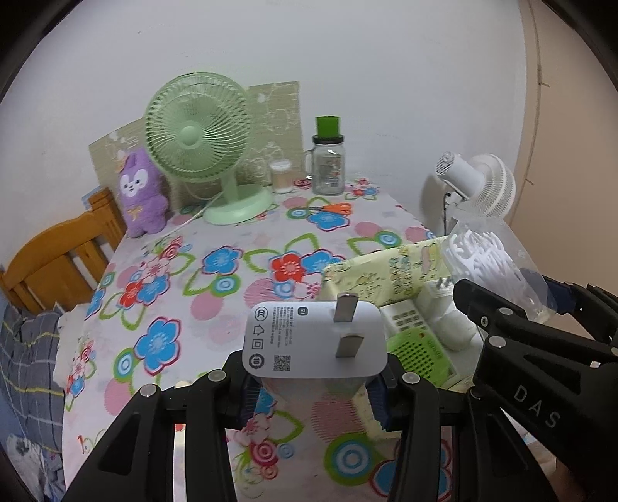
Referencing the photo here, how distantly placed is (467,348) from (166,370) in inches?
14.87

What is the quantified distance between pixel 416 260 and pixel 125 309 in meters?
0.457

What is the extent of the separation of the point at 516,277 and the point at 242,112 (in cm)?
41.9

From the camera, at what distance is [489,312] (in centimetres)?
9.0

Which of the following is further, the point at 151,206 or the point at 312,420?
the point at 151,206

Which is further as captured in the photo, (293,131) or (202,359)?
(293,131)

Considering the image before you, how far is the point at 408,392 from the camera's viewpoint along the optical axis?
0.219 ft

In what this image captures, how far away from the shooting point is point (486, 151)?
71.5 cm

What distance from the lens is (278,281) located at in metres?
0.351

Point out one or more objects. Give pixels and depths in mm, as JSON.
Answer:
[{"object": "white charger", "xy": [315, 340], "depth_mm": 75}, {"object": "yellow fabric basket", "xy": [386, 270], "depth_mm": 241}]

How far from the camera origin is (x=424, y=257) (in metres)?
0.248

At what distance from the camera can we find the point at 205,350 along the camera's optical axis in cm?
26.9

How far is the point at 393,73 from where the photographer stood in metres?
0.480

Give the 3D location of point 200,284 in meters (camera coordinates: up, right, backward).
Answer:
(-0.023, -0.181, -0.357)

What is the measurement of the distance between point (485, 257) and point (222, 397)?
0.546 ft

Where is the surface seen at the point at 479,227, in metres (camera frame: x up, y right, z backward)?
(0.031, 0.123, -0.141)

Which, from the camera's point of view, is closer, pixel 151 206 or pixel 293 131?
pixel 151 206

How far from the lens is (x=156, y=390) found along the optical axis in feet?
0.200
